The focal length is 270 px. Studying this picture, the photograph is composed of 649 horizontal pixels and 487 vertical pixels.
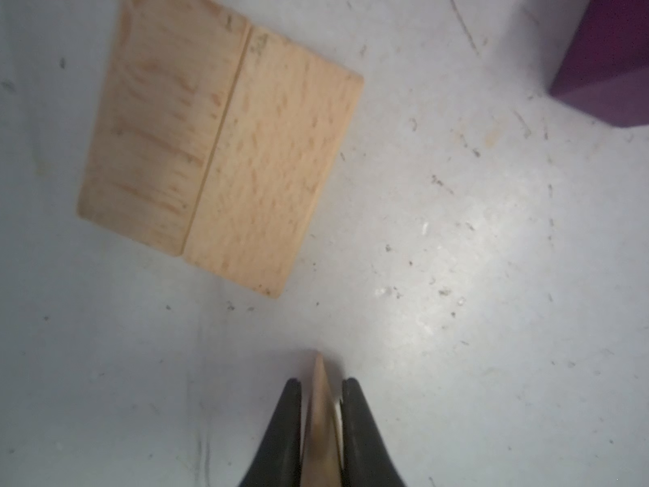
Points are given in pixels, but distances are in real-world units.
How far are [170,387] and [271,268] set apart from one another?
0.061m

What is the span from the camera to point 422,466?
10.6 cm

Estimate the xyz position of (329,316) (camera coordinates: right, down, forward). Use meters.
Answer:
(0.002, 0.023, 0.091)

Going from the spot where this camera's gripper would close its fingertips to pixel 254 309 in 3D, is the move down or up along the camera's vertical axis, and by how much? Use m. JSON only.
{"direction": "up", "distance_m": 0.029}

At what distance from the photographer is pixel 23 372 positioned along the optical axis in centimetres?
9.5

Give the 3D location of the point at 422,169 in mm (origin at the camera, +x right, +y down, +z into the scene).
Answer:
(29, -21, 81)

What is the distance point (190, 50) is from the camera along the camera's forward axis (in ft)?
0.201

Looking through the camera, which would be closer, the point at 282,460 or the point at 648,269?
the point at 282,460

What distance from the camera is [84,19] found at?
71 millimetres

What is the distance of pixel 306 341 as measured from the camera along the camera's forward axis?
0.093 metres

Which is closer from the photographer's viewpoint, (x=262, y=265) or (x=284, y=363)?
(x=262, y=265)

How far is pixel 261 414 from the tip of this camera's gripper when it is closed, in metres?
0.025

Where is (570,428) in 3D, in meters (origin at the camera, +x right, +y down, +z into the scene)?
(0.092, 0.065, 0.102)

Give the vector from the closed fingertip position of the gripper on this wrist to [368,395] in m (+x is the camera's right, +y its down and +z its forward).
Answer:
(0.015, 0.002, 0.003)

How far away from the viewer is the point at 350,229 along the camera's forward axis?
8.5 centimetres

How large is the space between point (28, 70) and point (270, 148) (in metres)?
0.072

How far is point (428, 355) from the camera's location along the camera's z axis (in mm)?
95

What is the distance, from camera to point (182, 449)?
103 mm

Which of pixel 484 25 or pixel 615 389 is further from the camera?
pixel 615 389

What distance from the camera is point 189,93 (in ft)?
0.209

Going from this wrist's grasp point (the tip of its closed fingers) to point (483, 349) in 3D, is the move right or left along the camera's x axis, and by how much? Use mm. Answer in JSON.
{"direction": "right", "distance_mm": 55}

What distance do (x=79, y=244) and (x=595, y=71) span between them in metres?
0.149

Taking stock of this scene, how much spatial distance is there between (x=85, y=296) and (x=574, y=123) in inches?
6.22

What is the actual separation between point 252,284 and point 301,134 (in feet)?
0.129

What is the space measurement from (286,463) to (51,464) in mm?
108
